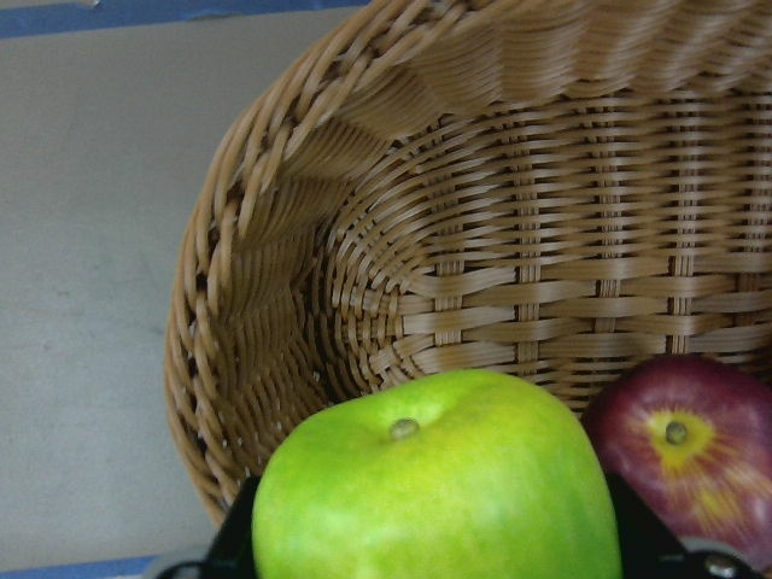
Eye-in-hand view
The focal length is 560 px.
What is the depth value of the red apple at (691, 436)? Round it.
about 19 cm
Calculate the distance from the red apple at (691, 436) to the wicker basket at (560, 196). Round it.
about 10 cm
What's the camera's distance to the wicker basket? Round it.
about 22 cm
